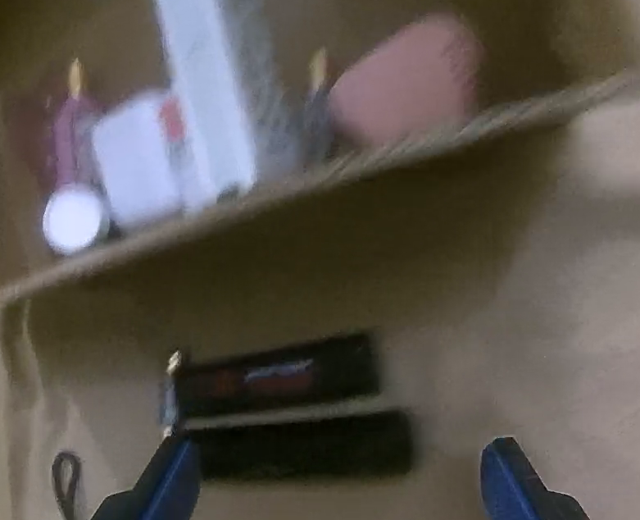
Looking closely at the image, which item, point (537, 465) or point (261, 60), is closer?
point (537, 465)

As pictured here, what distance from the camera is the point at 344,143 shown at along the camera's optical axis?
168 mm

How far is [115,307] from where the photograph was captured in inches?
8.40

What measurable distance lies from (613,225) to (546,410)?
5.8cm

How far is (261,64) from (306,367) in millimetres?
102

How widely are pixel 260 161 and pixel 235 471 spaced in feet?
0.34

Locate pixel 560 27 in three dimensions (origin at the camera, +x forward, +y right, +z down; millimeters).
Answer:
(129, 71, -72)

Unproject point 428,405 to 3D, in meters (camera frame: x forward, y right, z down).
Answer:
(0.145, 0.032, 0.043)

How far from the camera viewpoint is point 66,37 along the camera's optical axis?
0.22 m

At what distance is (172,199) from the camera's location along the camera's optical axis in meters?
0.19

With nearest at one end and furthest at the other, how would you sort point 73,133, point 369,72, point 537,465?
point 537,465, point 369,72, point 73,133

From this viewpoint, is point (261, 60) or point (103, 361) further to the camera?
point (103, 361)

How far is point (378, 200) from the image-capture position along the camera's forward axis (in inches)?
6.51

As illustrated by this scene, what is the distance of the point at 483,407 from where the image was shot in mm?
137

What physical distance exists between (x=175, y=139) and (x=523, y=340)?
0.14 meters

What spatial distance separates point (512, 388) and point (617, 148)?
80 mm

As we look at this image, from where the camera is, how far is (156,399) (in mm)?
192

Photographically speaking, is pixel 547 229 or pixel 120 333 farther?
pixel 120 333

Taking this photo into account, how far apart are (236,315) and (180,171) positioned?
0.06 metres

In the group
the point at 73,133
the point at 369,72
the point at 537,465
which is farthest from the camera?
the point at 73,133

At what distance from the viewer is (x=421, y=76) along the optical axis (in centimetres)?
14.6

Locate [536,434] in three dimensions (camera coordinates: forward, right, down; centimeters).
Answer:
(12.9, 6.2, 4.9)

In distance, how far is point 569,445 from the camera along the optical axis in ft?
0.41
